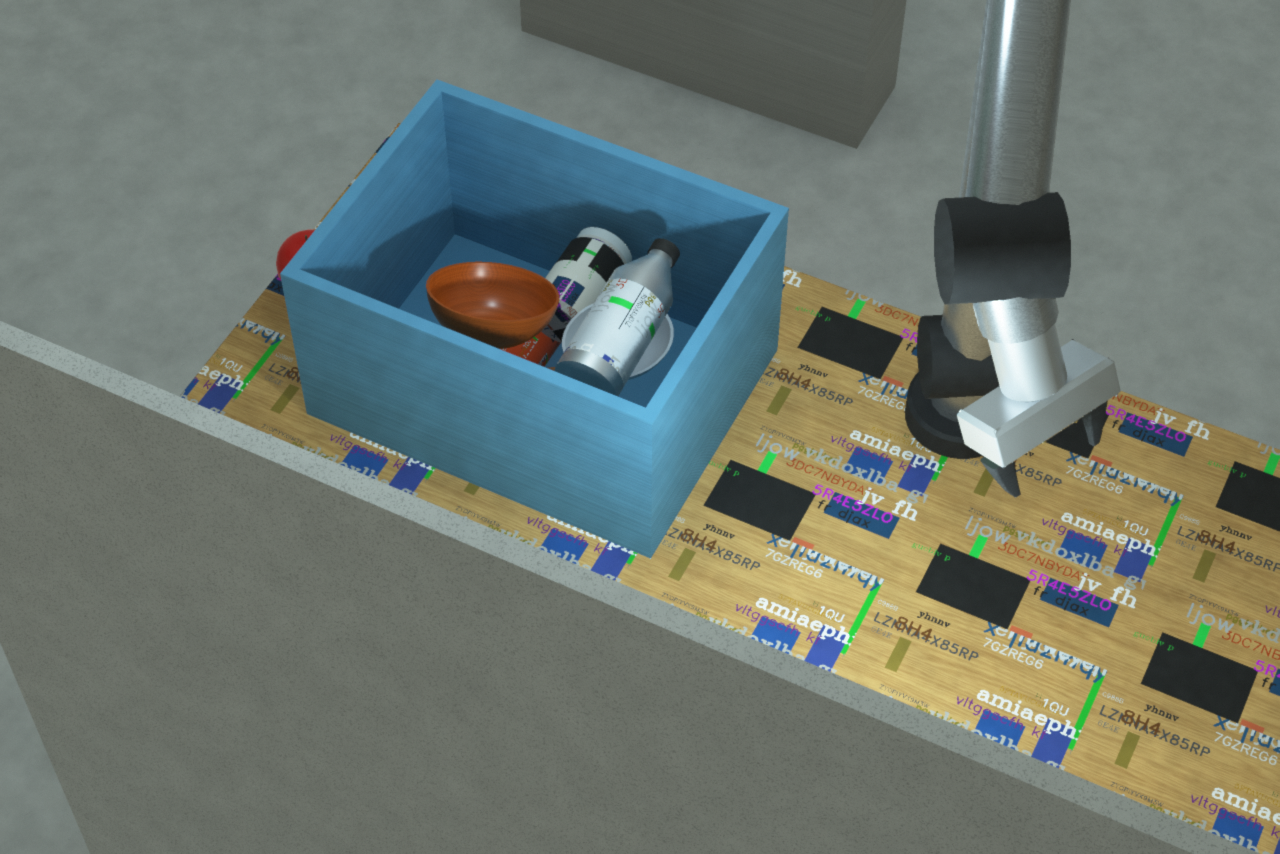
The jar at (583,274) vs point (69,31): is the first one nearer the camera?
A. No B. Yes
B
Estimate how far from the lens the bowl at (492,302) is.
A. 36cm B. 226cm C. 123cm D. 67cm
B
Distance of point (681,478) from the lens?
A. 541cm B. 219cm C. 344cm D. 849cm
B
From the camera, how far is point (647,551)?
A. 584cm B. 358cm C. 954cm D. 219cm
D
How much distance lies between the bottle at (622,321) and the jar at (583,274), point to point?
A. 9cm B. 14cm C. 36cm D. 23cm
B
What distance is point (1174,535) from the camera at?
A. 319cm B. 222cm
B
Camera-to-bottle at (622,321) range?
A. 213cm B. 130cm C. 79cm D. 352cm
A
Report the depth value at point (1221,451).
A. 228cm B. 159cm
A
